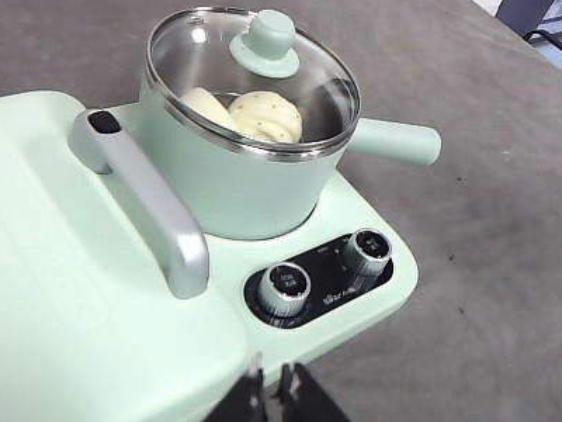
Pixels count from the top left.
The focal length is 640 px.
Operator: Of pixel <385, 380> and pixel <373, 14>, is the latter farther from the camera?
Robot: Yep.
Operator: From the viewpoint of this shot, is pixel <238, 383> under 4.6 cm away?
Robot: Nope.
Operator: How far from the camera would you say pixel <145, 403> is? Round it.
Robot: Roughly 33 cm.
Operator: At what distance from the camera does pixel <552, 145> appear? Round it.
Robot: Roughly 81 cm.
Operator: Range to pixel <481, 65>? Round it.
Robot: Roughly 90 cm.
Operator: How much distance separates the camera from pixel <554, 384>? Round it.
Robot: Roughly 54 cm.
